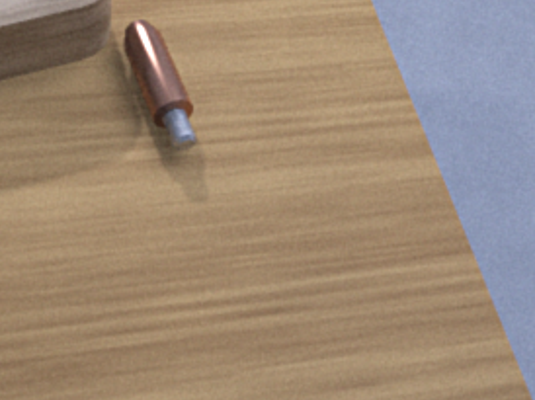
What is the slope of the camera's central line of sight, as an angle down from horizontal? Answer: 55°
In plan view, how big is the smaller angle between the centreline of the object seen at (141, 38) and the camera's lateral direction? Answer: 68°
